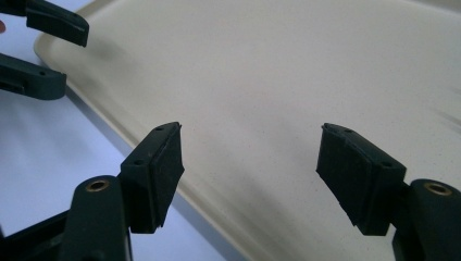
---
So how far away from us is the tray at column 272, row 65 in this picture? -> 238 millimetres
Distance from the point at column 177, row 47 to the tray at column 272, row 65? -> 107 millimetres
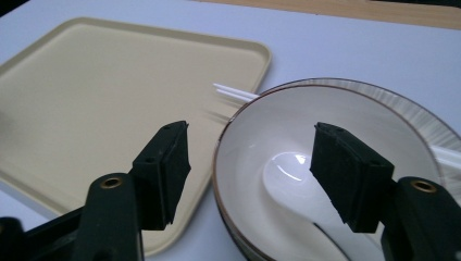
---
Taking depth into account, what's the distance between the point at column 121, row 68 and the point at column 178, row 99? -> 125 millimetres
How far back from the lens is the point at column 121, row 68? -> 368 millimetres
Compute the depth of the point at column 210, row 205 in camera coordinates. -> 234 millimetres
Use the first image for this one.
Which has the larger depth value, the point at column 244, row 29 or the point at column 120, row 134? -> The point at column 244, row 29
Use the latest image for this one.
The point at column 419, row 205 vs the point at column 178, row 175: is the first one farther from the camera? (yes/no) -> No
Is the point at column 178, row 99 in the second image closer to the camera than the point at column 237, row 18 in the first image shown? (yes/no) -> No
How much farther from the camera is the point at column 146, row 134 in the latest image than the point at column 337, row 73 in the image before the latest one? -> 62 millimetres
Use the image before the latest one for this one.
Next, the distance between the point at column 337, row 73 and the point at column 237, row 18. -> 130 millimetres
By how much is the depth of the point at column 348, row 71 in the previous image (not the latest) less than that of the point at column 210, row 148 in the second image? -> 44 millimetres
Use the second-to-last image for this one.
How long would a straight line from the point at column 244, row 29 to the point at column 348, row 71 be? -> 119 millimetres
